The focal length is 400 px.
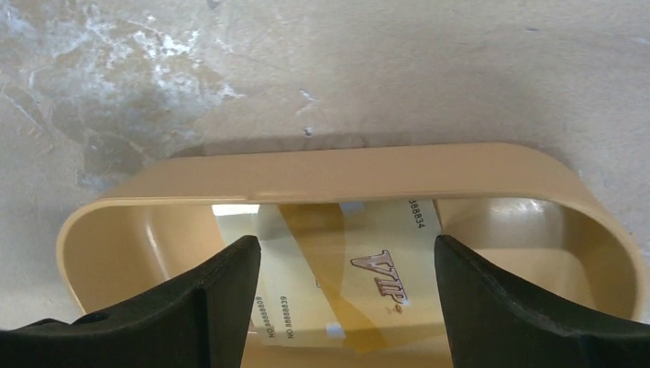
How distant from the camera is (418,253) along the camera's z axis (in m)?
0.152

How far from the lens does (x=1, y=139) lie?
183 millimetres

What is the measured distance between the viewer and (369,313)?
6.64 inches

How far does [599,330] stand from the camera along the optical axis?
5.9 centimetres

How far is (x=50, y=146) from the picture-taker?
0.587 ft

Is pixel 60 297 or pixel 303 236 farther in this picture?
pixel 60 297

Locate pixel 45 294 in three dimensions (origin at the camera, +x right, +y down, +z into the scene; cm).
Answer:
(-15.6, 6.2, 22.8)

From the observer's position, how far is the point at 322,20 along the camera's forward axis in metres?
0.130

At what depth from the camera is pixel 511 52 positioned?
12.1 cm

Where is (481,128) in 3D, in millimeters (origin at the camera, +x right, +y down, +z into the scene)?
(53, -19, 133)

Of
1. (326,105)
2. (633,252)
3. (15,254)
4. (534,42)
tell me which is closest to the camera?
(633,252)

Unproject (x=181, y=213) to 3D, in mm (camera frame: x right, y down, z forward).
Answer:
(-61, 13, 173)

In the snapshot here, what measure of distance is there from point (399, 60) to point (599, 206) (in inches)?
2.87

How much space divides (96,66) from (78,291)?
84 mm

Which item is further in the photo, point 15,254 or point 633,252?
point 15,254

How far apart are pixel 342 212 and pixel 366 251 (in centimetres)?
1.9

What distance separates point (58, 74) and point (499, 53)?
16.2 cm

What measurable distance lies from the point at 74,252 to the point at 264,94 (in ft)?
0.291

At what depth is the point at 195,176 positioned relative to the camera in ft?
0.442

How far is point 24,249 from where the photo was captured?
0.214 meters

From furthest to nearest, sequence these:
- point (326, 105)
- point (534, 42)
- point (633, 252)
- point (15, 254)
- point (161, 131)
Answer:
point (15, 254) > point (161, 131) > point (326, 105) > point (534, 42) > point (633, 252)

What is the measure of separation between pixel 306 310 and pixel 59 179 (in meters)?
0.127

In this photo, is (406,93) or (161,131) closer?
(406,93)
